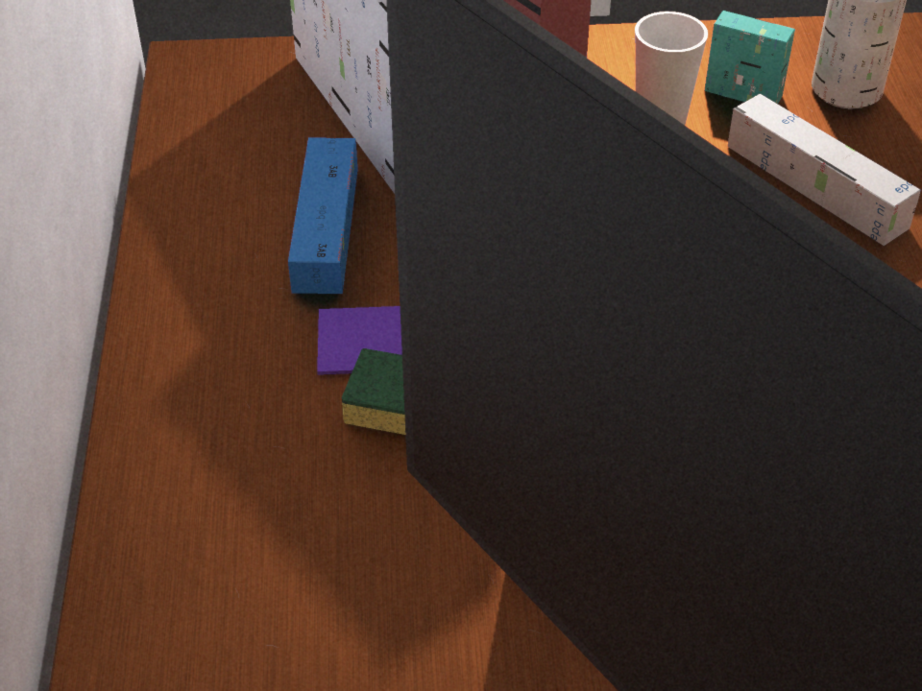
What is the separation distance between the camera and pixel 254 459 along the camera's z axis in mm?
1099

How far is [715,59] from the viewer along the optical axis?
1.405 meters

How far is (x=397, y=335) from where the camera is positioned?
3.896 ft

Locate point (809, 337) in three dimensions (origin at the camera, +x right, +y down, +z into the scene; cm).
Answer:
(12.8, -0.3, 52.6)

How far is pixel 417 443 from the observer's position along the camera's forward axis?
88.0 cm

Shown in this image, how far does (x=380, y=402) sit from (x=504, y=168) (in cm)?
47.3

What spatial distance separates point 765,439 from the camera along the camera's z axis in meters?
0.577

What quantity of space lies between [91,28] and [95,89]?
0.176ft

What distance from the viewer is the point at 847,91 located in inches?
54.90

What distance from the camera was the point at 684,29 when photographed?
4.401 feet

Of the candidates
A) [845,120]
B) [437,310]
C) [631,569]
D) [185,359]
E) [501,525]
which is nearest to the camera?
[631,569]

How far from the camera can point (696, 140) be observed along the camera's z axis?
0.536 m

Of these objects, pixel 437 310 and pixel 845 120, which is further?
pixel 845 120

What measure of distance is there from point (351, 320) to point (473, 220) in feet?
1.692

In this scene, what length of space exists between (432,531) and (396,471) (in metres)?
0.063

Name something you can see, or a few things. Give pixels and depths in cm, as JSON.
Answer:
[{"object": "cup", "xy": [668, 67], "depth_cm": 130.6}]

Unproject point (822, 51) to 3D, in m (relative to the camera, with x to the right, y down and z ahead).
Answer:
(0.351, -0.286, 1.392)

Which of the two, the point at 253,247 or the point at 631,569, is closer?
the point at 631,569
